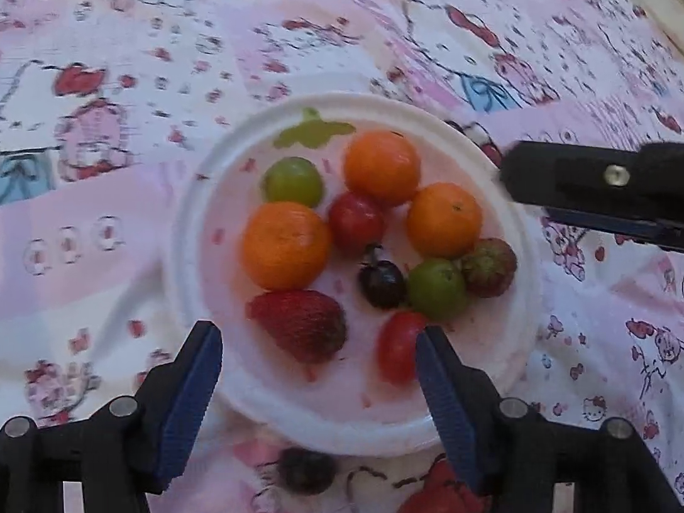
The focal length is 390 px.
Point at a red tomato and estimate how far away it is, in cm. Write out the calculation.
Pixel: (396, 341)
Endpoints: (391, 383), (407, 310)
Size in pixels = sqrt((407 - 391)**2 + (383 - 310)**2) = 75 px
True size ~ 3.6 cm
Distance = focal length * true size / size in pixels = 390 * 3.6 / 75 = 18.7 cm
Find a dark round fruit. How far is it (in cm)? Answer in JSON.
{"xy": [305, 471], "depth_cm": 13.9}
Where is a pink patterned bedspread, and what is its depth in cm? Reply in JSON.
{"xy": [33, 128], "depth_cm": 18.8}
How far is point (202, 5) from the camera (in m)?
0.271
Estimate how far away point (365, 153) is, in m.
0.198
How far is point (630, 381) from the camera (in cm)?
16.7
